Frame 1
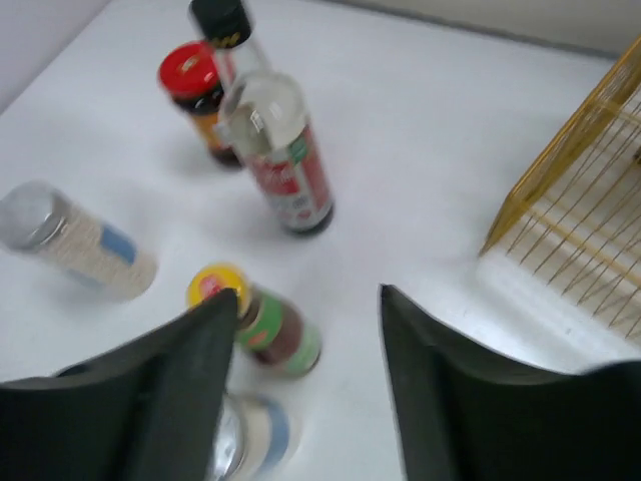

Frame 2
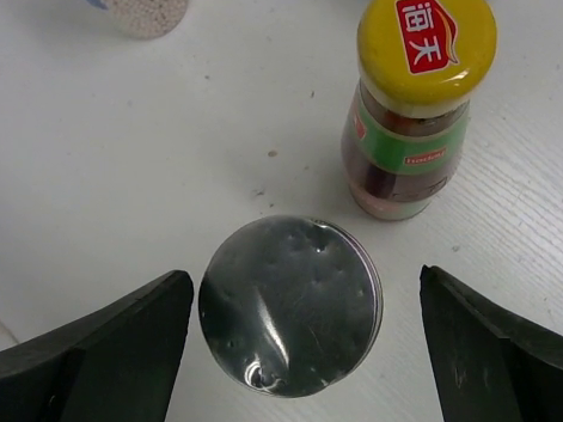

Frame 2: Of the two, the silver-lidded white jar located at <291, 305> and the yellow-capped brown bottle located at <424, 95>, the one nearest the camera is the yellow-capped brown bottle.
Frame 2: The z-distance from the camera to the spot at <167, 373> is 13.0 centimeters.
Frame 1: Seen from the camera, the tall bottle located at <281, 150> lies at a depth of 29.8 centimeters.
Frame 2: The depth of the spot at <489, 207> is 27.9 centimeters.
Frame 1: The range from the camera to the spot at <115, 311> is 43.0 centimeters.
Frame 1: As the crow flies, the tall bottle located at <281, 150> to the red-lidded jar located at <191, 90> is 13.4 centimeters.
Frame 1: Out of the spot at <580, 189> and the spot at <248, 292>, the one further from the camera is the spot at <580, 189>.
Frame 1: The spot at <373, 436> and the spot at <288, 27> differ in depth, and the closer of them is the spot at <373, 436>.
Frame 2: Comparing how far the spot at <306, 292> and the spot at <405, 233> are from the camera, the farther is the spot at <405, 233>.
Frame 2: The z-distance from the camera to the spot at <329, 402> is 28.2 centimeters.
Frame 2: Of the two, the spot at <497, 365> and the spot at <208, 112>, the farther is the spot at <208, 112>.
